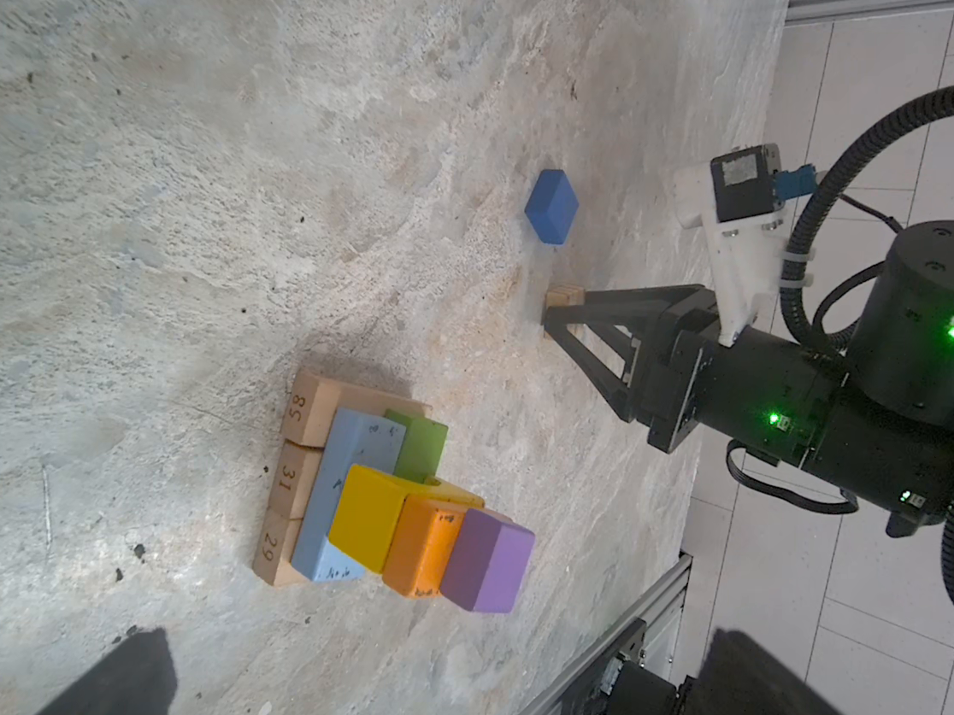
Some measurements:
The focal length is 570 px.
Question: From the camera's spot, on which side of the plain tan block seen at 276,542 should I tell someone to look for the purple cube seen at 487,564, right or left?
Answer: Right

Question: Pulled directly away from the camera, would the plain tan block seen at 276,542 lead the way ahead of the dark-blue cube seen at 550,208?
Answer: No

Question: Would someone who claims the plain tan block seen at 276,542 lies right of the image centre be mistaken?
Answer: Yes

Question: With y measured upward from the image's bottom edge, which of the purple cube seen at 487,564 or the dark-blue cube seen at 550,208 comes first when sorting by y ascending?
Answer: The purple cube

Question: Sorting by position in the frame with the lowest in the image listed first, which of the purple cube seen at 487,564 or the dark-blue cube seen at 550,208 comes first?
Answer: The purple cube

